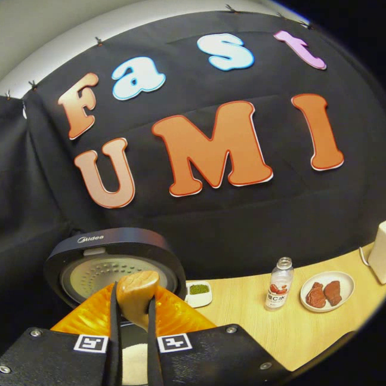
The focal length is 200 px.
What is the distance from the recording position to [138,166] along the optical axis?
70.1 centimetres

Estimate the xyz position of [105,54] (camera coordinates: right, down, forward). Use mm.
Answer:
(-342, -783, 631)

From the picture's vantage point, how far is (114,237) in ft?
0.703

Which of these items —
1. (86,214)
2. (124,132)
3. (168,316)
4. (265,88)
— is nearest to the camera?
(168,316)

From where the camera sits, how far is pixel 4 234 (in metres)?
0.477

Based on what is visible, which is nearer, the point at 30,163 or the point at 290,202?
the point at 290,202

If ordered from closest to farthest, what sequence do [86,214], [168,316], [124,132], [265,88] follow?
[168,316]
[265,88]
[124,132]
[86,214]

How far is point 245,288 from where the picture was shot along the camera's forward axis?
22.93 inches

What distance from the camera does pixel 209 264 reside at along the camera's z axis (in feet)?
2.369

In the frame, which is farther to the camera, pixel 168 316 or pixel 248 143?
pixel 248 143

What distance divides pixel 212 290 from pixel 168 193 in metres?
0.437

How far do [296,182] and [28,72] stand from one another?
5.435ft

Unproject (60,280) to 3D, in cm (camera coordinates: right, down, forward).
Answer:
(-19.1, 15.6, 21.2)

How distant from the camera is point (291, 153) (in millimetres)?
597

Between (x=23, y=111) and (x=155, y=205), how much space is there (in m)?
1.102

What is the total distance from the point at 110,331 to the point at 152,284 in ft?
0.159

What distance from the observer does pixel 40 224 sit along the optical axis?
68.6 cm

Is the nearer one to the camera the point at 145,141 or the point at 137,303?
the point at 137,303

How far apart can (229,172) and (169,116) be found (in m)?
0.308

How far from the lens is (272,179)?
0.626 metres

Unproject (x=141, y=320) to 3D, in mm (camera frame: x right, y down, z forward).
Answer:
(-29, 107, 109)

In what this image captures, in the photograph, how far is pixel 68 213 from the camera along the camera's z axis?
0.846 metres

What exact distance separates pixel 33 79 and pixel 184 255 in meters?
1.510
